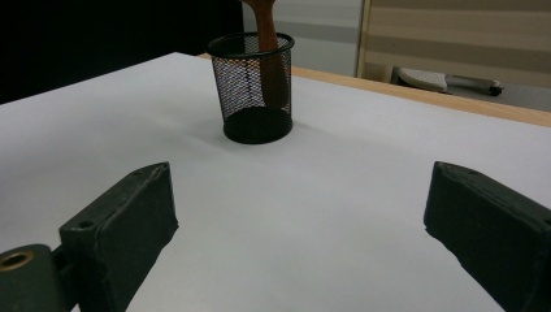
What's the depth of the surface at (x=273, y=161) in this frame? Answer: 0.280 m.
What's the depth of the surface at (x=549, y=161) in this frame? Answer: 0.256 m.
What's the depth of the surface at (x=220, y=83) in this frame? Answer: 0.289 m.
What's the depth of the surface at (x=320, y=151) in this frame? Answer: 0.291 m.
